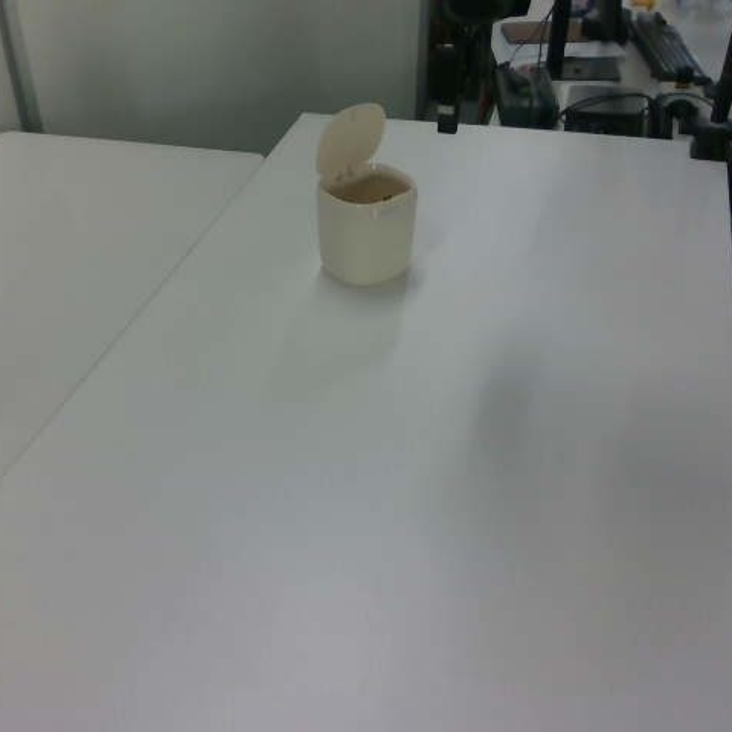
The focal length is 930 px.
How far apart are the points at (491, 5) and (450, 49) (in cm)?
6.1
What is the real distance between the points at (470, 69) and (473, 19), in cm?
5.3
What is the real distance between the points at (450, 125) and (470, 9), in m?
0.121
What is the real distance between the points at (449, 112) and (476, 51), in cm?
6.8
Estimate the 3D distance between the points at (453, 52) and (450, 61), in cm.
1.0
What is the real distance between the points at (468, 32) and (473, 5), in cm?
3.2
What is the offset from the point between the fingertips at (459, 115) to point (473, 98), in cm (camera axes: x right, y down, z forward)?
2.2, -2.7, 2.6
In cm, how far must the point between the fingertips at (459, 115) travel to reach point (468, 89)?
4.5
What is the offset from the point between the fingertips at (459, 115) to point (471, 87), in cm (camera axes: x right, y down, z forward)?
1.9, -3.7, 1.9
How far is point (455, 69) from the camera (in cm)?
96.5
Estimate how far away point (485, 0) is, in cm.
95.2
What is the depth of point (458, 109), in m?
1.011
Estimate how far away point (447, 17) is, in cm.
97.0
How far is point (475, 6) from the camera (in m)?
0.954
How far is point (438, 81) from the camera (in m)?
0.979
